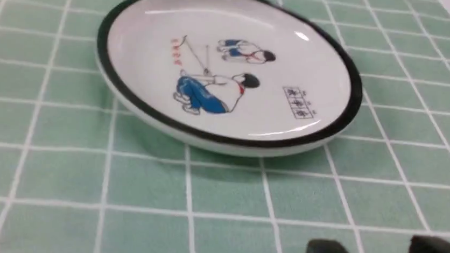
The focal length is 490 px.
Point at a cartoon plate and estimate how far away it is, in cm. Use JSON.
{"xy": [227, 71], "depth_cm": 36.4}
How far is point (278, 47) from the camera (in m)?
0.40
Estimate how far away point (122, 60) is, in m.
0.34
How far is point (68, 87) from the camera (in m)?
0.33
